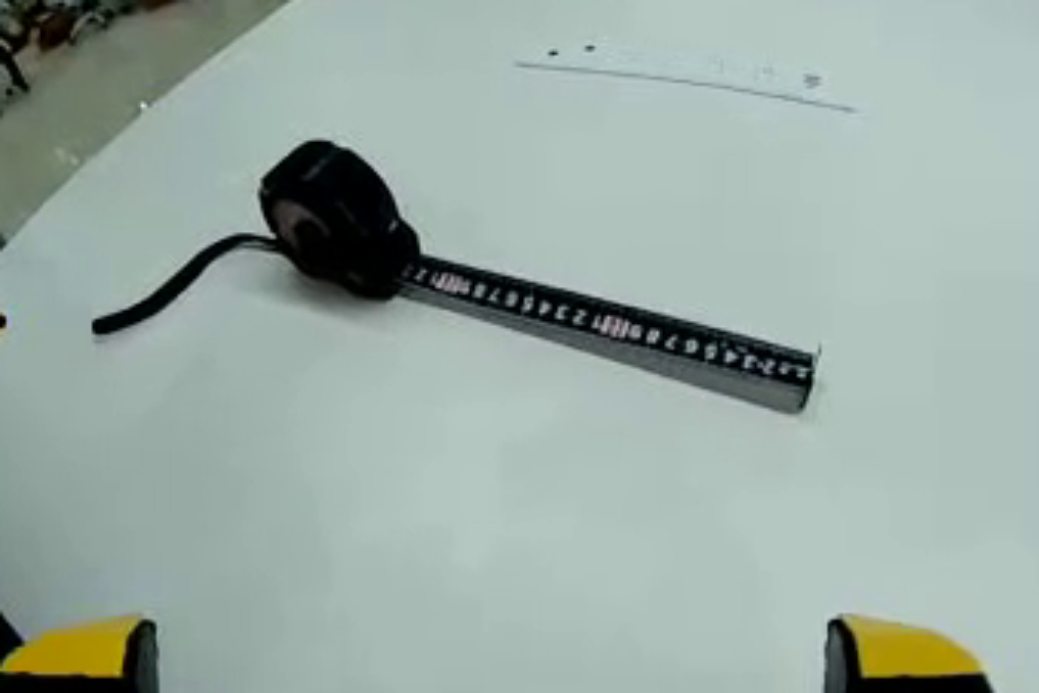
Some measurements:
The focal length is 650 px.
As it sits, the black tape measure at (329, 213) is 83 millimeters tall.
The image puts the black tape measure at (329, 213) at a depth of 342 millimeters.
